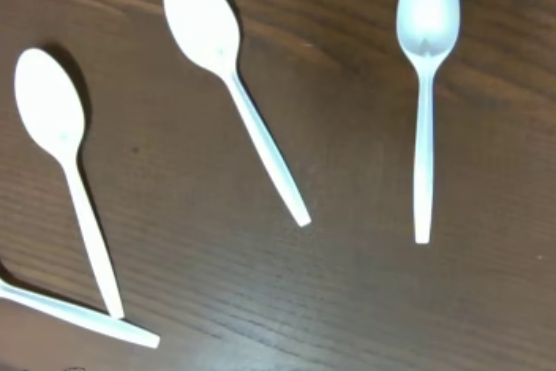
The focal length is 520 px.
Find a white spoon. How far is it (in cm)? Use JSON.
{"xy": [48, 101], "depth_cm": 30.6}
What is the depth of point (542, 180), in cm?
31.5
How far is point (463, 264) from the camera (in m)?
0.32
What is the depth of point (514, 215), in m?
0.32
